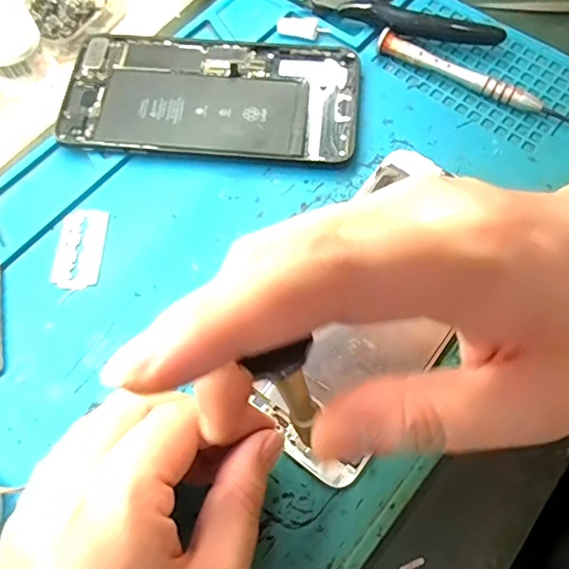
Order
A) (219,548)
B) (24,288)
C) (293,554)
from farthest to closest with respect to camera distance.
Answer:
(24,288)
(293,554)
(219,548)

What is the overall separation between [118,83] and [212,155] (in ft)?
0.233

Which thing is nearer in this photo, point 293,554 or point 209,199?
point 293,554

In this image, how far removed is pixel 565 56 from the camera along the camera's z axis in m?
0.289

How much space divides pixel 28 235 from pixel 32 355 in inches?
2.43

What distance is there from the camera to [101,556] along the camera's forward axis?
130 mm

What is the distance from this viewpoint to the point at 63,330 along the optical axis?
0.241 metres

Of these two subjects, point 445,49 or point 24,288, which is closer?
point 24,288

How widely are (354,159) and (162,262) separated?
11.0 centimetres

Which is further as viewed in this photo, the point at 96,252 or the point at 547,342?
the point at 96,252

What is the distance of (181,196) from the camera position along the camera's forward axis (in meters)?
0.265

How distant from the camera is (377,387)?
13.8cm

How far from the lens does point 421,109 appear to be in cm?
28.4

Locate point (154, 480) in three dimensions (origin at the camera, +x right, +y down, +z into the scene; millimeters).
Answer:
(-37, 55, 148)

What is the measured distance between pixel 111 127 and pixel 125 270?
0.079m

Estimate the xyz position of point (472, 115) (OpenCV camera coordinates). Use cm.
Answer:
(10.0, -9.0, 28.1)

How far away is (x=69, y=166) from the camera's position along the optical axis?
27.2cm

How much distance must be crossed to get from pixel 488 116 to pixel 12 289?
0.255 m

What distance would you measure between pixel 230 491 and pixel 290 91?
20.4cm

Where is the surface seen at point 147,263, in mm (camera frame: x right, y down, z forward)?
(-66, -10, 254)

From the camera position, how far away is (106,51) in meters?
0.295

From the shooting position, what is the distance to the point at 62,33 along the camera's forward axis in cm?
31.2

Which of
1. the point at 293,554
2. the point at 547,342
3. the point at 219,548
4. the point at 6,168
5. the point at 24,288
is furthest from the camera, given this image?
the point at 6,168
